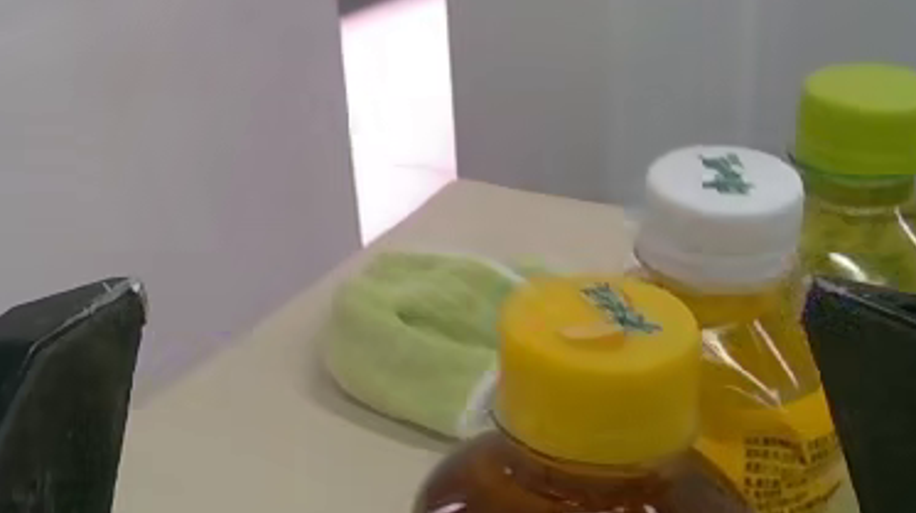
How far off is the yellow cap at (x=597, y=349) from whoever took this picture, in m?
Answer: Measured from the camera, the yellow cap at (x=597, y=349) is 0.129 m away.
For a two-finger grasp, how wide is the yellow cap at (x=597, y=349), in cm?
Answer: A gripper closing on the yellow cap at (x=597, y=349) needs an opening of about 2.8 cm.
